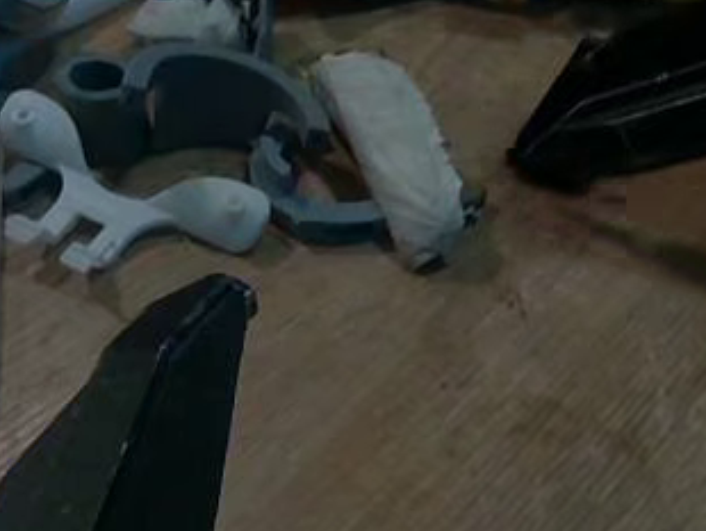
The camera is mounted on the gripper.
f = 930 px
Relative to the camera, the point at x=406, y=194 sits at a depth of 285 mm.
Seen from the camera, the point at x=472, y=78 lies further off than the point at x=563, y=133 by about 62 mm.
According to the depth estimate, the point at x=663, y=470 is 224 mm from the camera.
